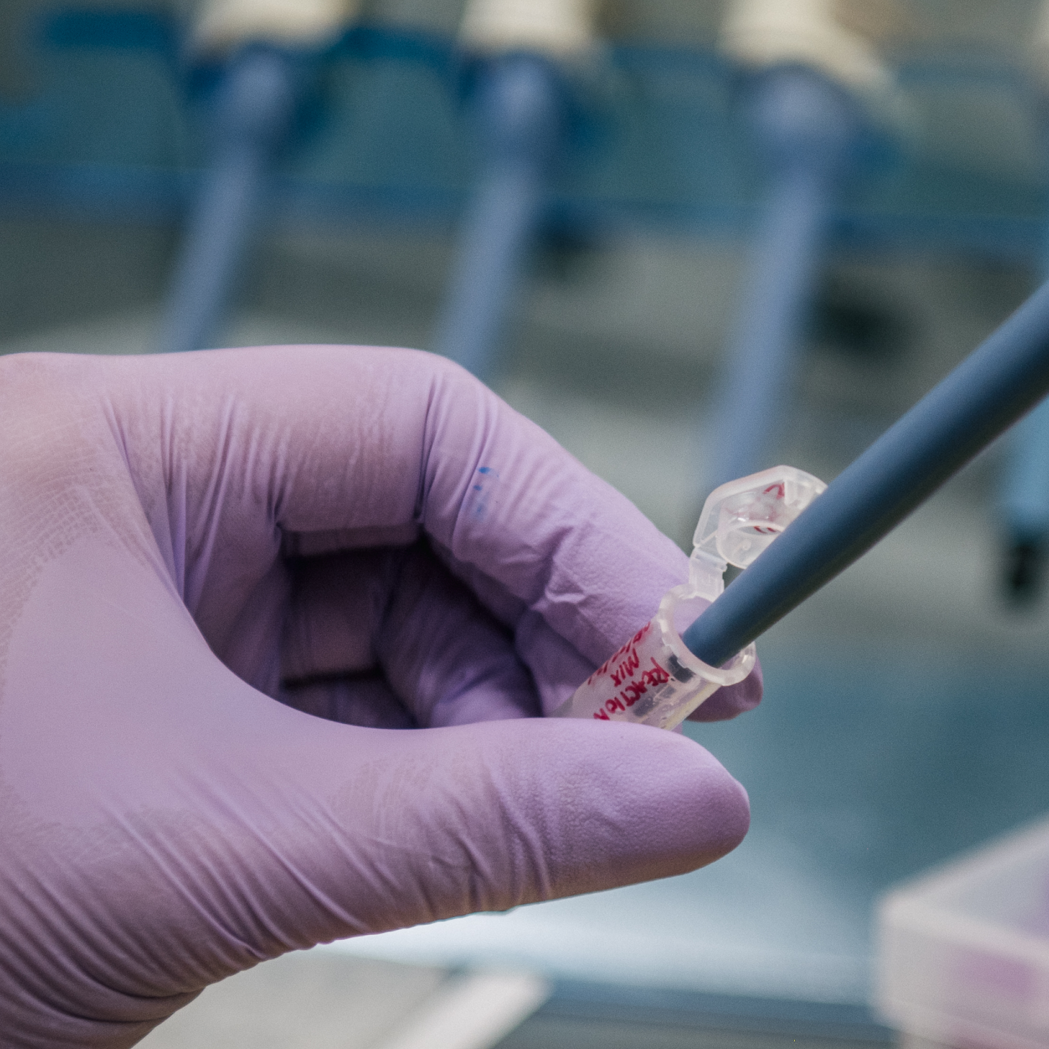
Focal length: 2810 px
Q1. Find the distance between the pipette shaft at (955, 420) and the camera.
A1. 0.282 m.

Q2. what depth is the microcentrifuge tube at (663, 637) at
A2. 0.323 m.

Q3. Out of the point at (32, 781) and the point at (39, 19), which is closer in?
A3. The point at (32, 781).

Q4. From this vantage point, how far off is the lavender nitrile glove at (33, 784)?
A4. 0.312 m.

